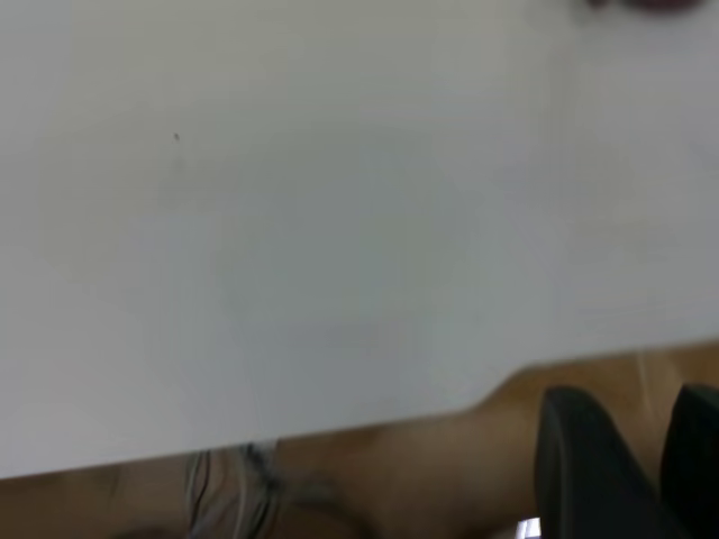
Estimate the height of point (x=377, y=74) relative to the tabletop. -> 0.000 m
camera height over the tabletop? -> 0.497 m
